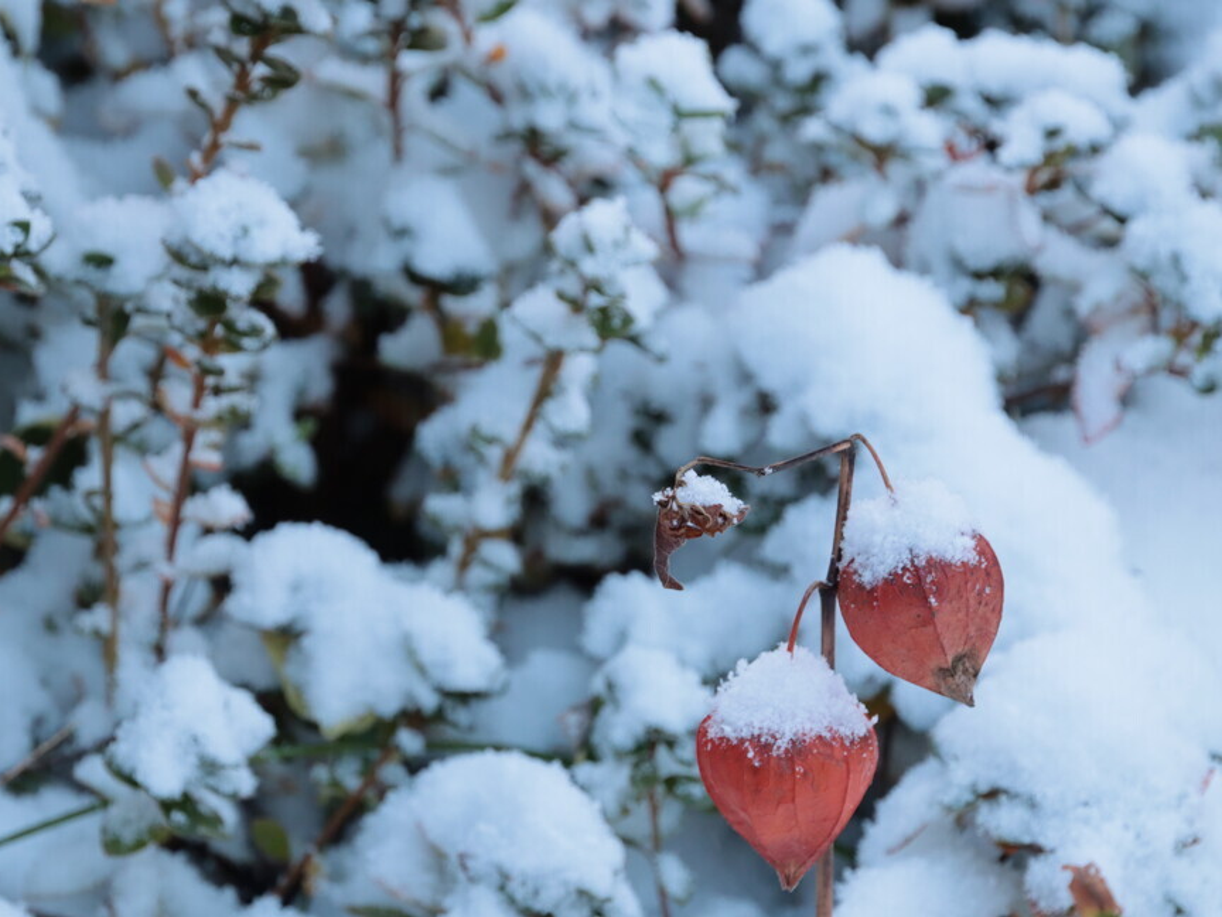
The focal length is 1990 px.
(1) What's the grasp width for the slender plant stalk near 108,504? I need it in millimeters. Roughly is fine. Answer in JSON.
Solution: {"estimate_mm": 4}
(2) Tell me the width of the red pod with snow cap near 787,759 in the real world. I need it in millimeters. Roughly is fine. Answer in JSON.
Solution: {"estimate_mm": 42}
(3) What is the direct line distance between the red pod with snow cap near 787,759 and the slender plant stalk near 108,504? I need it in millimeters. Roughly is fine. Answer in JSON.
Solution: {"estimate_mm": 252}
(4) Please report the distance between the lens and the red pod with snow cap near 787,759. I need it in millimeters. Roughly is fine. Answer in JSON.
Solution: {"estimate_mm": 463}
